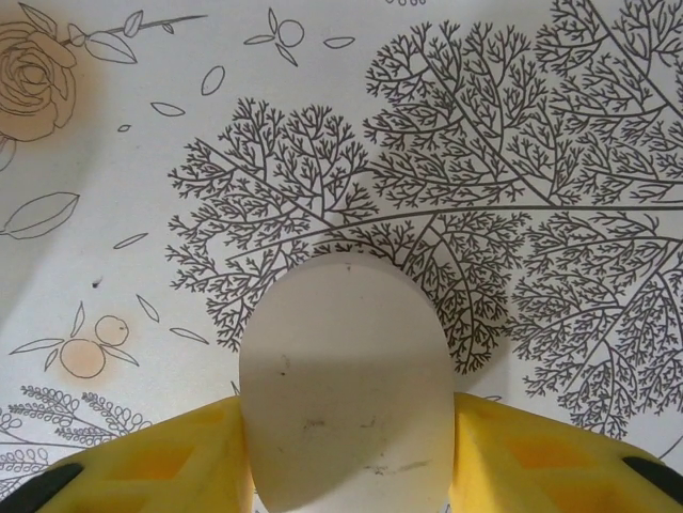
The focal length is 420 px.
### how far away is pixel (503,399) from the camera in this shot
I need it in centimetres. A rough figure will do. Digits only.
10

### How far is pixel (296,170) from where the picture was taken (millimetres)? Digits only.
96

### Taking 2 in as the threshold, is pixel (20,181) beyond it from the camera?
Yes

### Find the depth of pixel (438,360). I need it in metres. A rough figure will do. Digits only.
0.08

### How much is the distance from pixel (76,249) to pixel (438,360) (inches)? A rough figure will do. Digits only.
3

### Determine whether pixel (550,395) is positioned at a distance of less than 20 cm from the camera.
Yes

